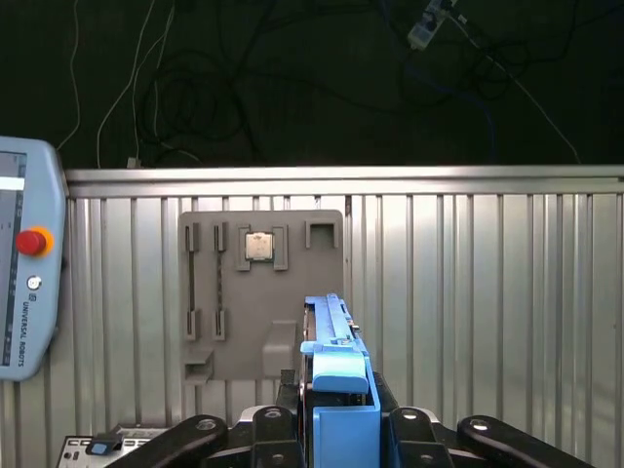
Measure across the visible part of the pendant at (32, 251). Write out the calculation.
Real size ≈ 29.0 cm
Opposite edges: (32, 139), (32, 375)
Size in pixels = 375 − 139 = 236 px
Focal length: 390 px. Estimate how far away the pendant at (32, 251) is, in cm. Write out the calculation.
Distance = focal length × real size / size in pixels = 390 × 29.0 / 236 = 47.9 cm
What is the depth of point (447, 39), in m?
1.331
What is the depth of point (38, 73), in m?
1.336
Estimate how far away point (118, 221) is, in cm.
50.1
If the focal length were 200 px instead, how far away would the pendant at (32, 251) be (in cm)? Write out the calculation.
Distance = focal length × real size / size in pixels = 200 × 29.0 / 236 = 24.6 cm
